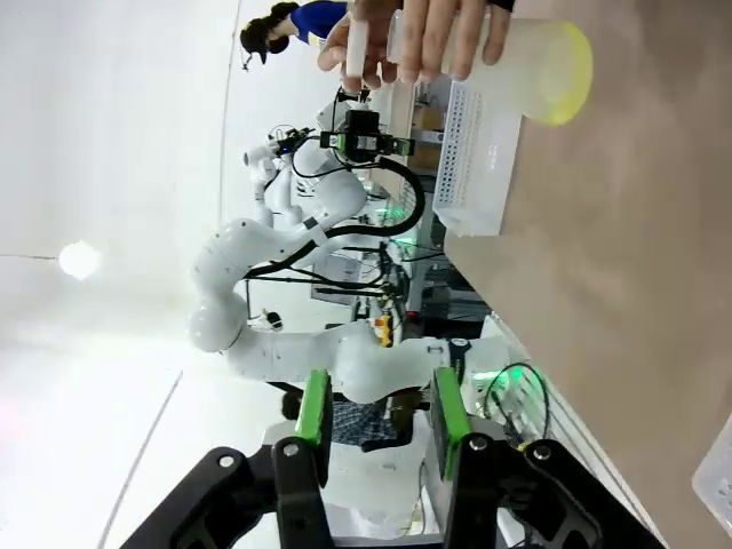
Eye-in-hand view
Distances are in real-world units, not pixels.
distance from pixel <86, 511> to pixel <254, 333>	274 centimeters
pixel <76, 85> depth value	362 centimeters
distance from pixel <534, 420> to pixel <76, 85>	542 centimeters
